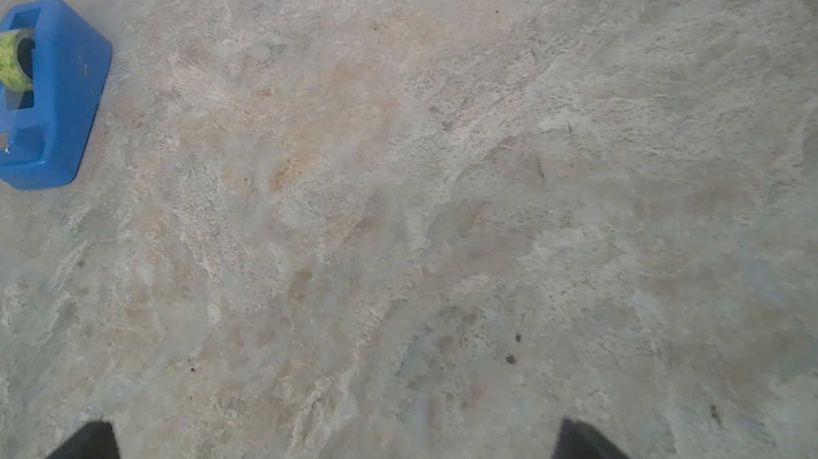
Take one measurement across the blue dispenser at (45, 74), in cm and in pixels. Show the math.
Physical size ≈ 12.3 cm
Edge pixels: (17, 188), (64, 3)
Apparent size = √((64 − 17)² + (188 − 3)²) = 191 px
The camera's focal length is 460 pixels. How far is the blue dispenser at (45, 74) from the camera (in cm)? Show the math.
Depth = focal length × physical size / apparent size = 460 × 12.3 / 191 = 29.6 cm
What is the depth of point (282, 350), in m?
0.24
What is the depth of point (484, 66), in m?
0.28
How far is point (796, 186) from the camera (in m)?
0.21
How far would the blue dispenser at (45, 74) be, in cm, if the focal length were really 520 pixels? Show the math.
Depth = focal length × physical size / apparent size = 520 × 12.3 / 191 = 33.5 cm
